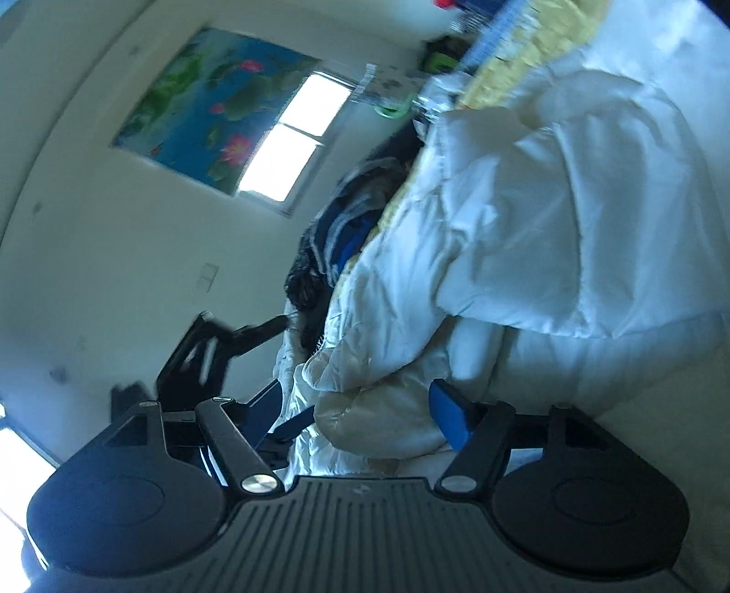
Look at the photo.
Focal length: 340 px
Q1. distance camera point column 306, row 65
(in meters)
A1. 1.974 meters

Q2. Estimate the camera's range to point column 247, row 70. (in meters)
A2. 1.901 meters

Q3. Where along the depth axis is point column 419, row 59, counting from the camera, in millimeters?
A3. 1920 millimeters

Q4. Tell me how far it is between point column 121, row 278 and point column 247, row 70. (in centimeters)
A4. 168.5 centimeters

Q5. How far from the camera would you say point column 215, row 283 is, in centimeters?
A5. 197.2 centimeters

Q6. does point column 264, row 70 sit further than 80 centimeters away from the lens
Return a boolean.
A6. true

